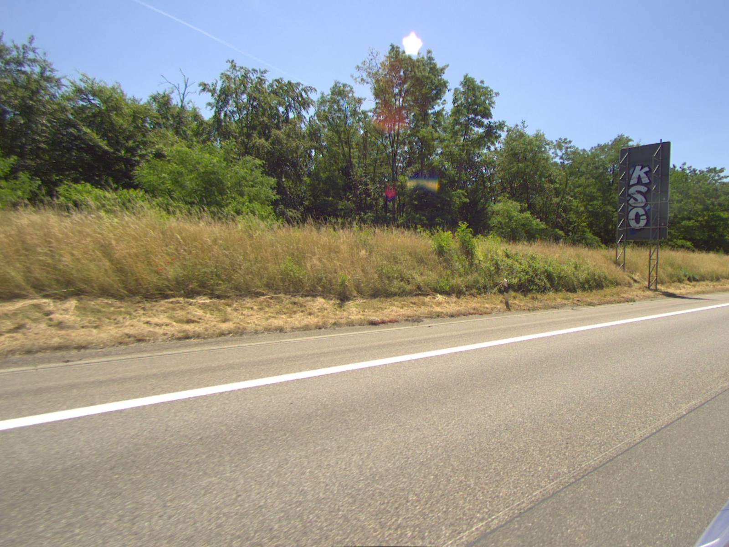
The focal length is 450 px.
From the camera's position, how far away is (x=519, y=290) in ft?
61.6

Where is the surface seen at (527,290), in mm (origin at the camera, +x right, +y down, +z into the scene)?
(6953, 695, 18880)

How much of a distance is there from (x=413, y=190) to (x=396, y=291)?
2473 cm

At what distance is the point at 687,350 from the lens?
802cm

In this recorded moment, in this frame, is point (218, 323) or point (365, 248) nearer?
point (218, 323)

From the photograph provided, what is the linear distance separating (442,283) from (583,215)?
38.6m

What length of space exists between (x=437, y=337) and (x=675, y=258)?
3441 cm

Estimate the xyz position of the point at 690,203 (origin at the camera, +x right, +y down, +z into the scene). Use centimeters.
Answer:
(4452, -915, 5947)

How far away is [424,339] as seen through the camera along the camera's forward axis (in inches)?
374

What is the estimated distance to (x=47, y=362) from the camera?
7.34 meters

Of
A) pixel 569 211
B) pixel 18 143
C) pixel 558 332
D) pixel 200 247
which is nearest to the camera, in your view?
pixel 558 332

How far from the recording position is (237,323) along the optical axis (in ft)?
33.7

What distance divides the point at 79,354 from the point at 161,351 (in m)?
1.22

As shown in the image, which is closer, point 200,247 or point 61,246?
point 61,246

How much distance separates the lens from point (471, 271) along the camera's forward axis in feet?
60.0

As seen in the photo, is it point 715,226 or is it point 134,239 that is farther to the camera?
point 715,226

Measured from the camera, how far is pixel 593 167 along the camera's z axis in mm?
45729

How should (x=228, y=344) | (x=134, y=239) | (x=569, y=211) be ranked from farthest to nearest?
1. (x=569, y=211)
2. (x=134, y=239)
3. (x=228, y=344)

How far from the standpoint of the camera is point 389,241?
57.4ft

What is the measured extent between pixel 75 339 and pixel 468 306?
1091 centimetres

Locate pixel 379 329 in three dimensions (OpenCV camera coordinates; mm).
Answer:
(385, 1315, 10966)

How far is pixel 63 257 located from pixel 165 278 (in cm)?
209

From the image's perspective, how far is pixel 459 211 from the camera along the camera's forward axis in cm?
3867
